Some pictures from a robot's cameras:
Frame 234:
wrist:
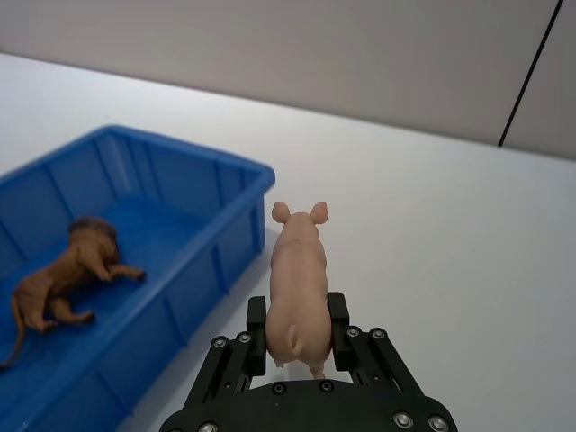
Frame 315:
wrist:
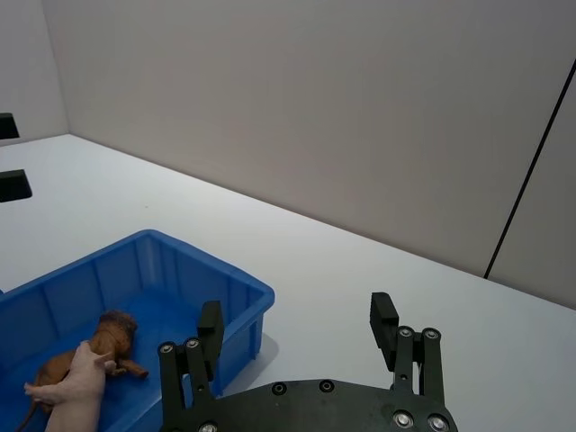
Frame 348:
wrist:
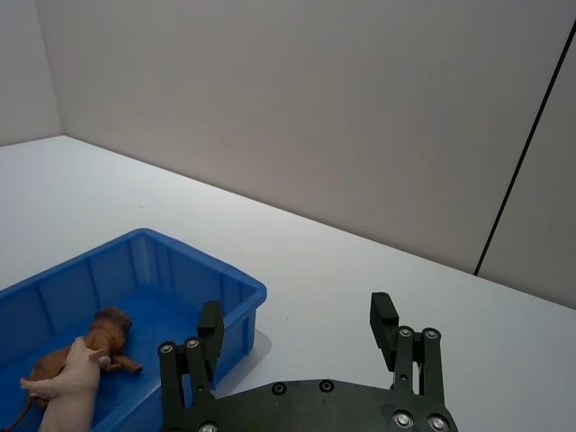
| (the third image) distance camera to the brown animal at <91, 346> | 30.0 cm |
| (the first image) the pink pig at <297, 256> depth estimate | 17.5 cm |
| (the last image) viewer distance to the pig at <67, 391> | 24.5 cm |
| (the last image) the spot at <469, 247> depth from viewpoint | 47.6 cm |
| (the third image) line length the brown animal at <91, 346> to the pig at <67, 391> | 5.8 cm |
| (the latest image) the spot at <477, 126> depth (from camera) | 41.8 cm |
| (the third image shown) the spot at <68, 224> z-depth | 53.6 cm |
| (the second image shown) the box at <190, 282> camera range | 37.2 cm |
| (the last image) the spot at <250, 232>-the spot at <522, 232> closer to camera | the spot at <522, 232> |
